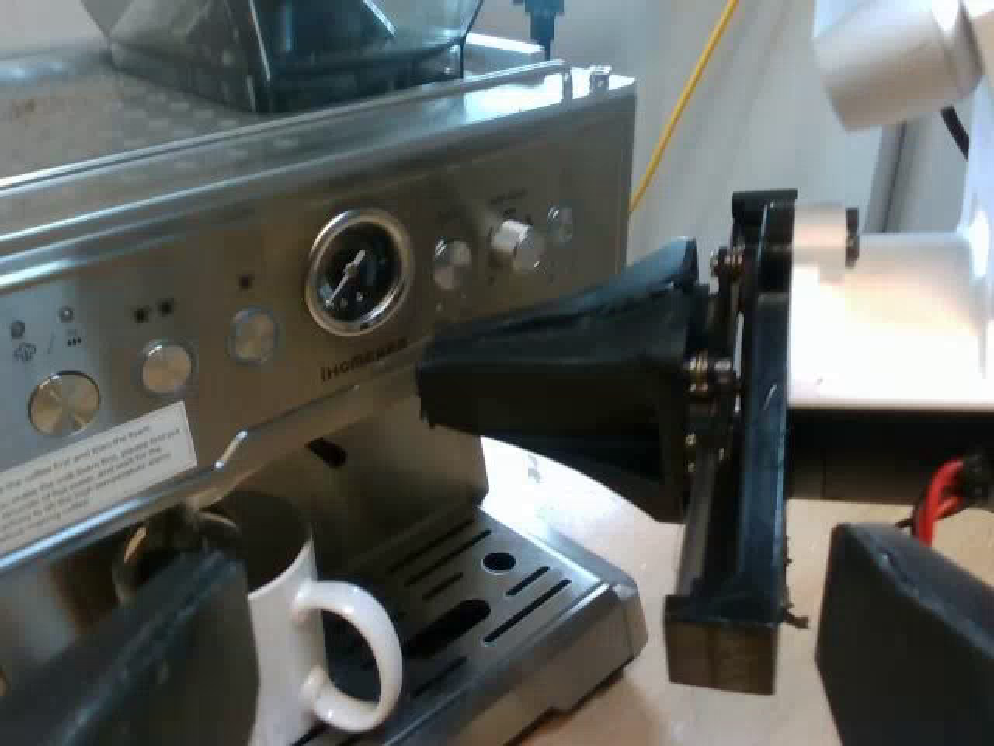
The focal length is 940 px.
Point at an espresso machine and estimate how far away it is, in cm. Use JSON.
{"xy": [253, 205], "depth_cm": 28.6}
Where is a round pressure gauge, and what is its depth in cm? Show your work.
Location: (361, 271)
Edge pixels: (358, 210), (358, 334)
Size in pixels = 334 - 210 = 124 px
Real size ~ 4.4 cm
Distance from the camera = focal length * real size / size in pixels = 940 * 4.4 / 124 = 33.4 cm
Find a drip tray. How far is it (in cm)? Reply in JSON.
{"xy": [513, 620], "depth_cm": 49.2}
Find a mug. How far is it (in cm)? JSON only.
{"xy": [257, 527], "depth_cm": 41.4}
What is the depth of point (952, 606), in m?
0.092
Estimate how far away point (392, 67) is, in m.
0.385
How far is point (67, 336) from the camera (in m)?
0.257
